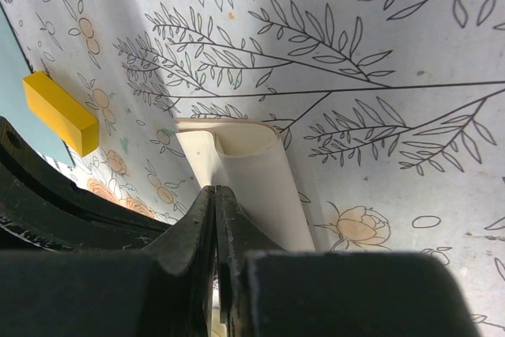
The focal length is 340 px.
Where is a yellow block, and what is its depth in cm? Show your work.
Position in the image: (55, 107)
Edge pixels: (24, 78), (97, 146)
Size in the image = sqrt((97 - 24)^2 + (146 - 78)^2) = 100 px
Physical size ≈ 5.5 cm
Depth = focal length * physical size / size in the image = 340 * 5.5 / 100 = 18.7 cm
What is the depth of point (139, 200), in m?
0.211
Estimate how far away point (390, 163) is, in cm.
9.7
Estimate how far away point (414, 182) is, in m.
0.095
